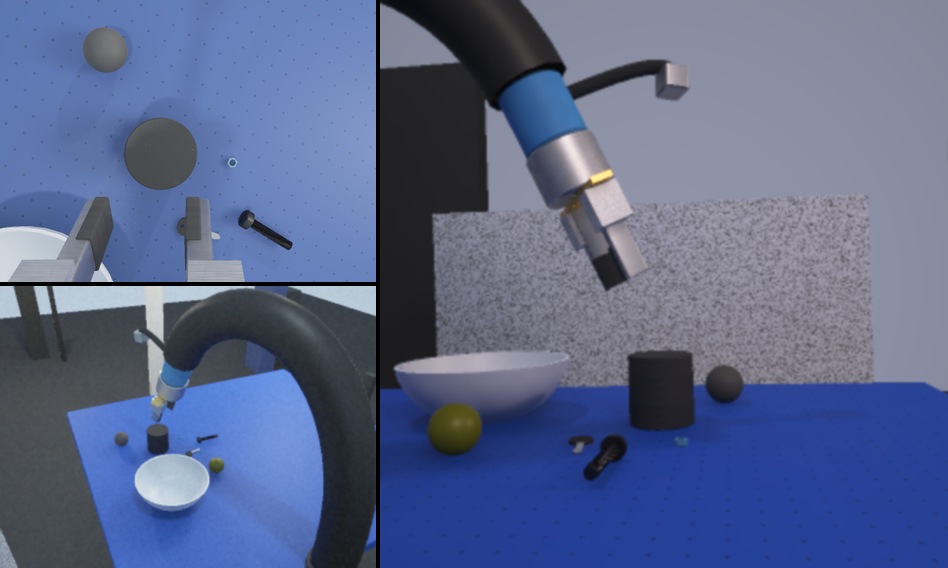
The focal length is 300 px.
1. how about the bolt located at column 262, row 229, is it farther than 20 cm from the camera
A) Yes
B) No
A) Yes
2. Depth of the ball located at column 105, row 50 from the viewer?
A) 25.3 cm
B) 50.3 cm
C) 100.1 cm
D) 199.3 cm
A) 25.3 cm
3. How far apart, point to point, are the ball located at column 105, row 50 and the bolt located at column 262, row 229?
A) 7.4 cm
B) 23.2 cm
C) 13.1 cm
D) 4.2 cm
B) 23.2 cm
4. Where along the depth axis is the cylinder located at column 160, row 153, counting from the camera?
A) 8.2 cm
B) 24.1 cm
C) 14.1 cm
B) 24.1 cm
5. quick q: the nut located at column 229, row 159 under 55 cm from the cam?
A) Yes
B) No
A) Yes
